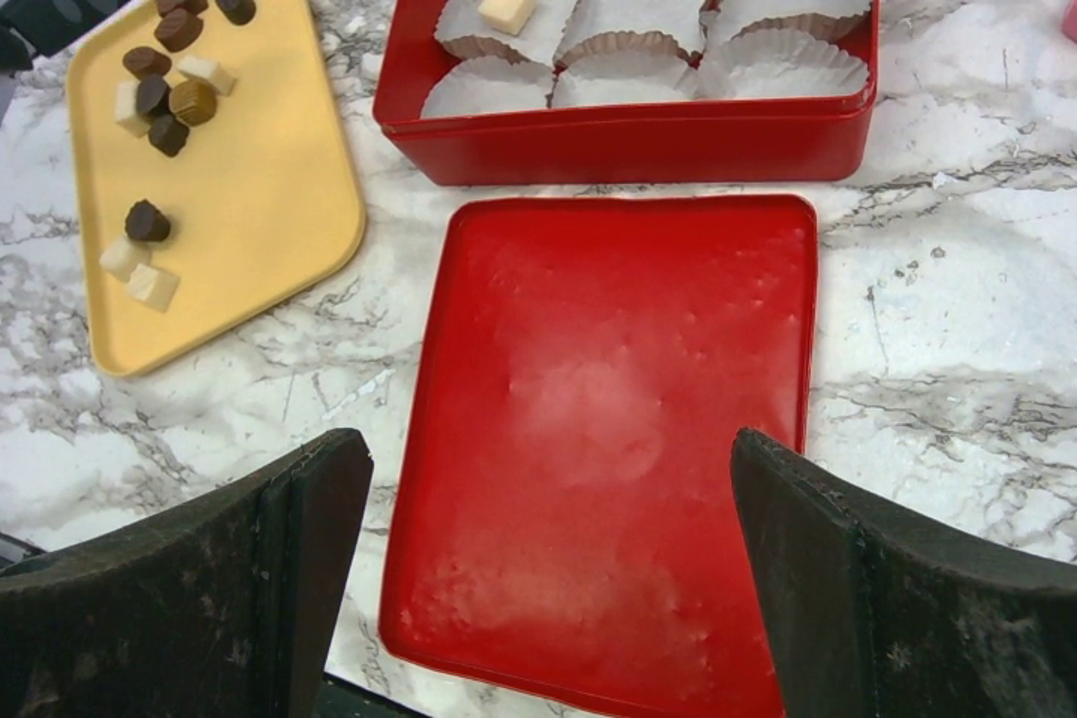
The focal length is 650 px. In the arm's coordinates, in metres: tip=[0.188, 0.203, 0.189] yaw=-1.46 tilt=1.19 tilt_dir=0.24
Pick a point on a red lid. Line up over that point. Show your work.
Red lid: pixel (620, 332)
Going straight down, the gripper lands at: (677, 503)
Offset right in the image ≈ -0.025 m
Offset up in the image ≈ 0.087 m
Image right, in the arm's axes = (cos(yaw), sin(yaw)) = (cos(-1.46), sin(-1.46)) = (0.111, -0.994)
Image up, in the arm's axes = (-sin(yaw), cos(yaw)) = (0.994, 0.111)
Move = offset right × image right + offset up × image up = -0.025 × (0.111, -0.994) + 0.087 × (0.994, 0.111) = (0.084, 0.035) m
New position = tip + move = (0.188, 0.203) + (0.084, 0.035) = (0.272, 0.238) m
Length of the move = √(0.084² + 0.035²) = 0.091 m
Lined up already (within 0.02 m)? 0.091 ≥ 0.02, so no
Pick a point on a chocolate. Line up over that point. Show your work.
Chocolate: pixel (148, 225)
Going straight down, the gripper lands at: (677, 503)
Offset right in the image ≈ -0.345 m
Offset up in the image ≈ 0.194 m
Image right, in the arm's axes = (cos(yaw), sin(yaw)) = (cos(-1.46), sin(-1.46)) = (0.111, -0.994)
Image up, in the arm's axes = (-sin(yaw), cos(yaw)) = (0.994, 0.111)
Move = offset right × image right + offset up × image up = -0.345 × (0.111, -0.994) + 0.194 × (0.994, 0.111) = (0.155, 0.364) m
New position = tip + move = (0.188, 0.203) + (0.155, 0.364) = (0.343, 0.567) m
Length of the move = √(0.155² + 0.364²) = 0.396 m
Lined up already (within 0.02 m)? 0.396 ≥ 0.02, so no
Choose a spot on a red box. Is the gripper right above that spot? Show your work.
Red box: pixel (735, 141)
Going straight down, the gripper lands at: (677, 503)
Offset right in the image ≈ 0.044 m
Offset up in the image ≈ 0.160 m
Image right, in the arm's axes = (cos(yaw), sin(yaw)) = (cos(-1.46), sin(-1.46)) = (0.111, -0.994)
Image up, in the arm's axes = (-sin(yaw), cos(yaw)) = (0.994, 0.111)
Move = offset right × image right + offset up × image up = 0.044 × (0.111, -0.994) + 0.160 × (0.994, 0.111) = (0.164, -0.026) m
New position = tip + move = (0.188, 0.203) + (0.164, -0.026) = (0.352, 0.177) m
Length of the move = √(0.164² + (-0.026)²) = 0.166 m
Lined up (within 0.02 m)? 0.166 ≥ 0.02, so no
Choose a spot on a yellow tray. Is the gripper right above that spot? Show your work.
Yellow tray: pixel (255, 190)
Going straight down, the gripper lands at: (677, 503)
Offset right in the image ≈ -0.276 m
Offset up in the image ≈ 0.218 m
Image right, in the arm's axes = (cos(yaw), sin(yaw)) = (cos(-1.46), sin(-1.46)) = (0.111, -0.994)
Image up, in the arm's axes = (-sin(yaw), cos(yaw)) = (0.994, 0.111)
Move = offset right × image right + offset up × image up = -0.276 × (0.111, -0.994) + 0.218 × (0.994, 0.111) = (0.186, 0.299) m
New position = tip + move = (0.188, 0.203) + (0.186, 0.299) = (0.374, 0.502) m
Length of the move = √(0.186² + 0.299²) = 0.352 m
Lined up (within 0.02 m)? 0.352 ≥ 0.02, so no
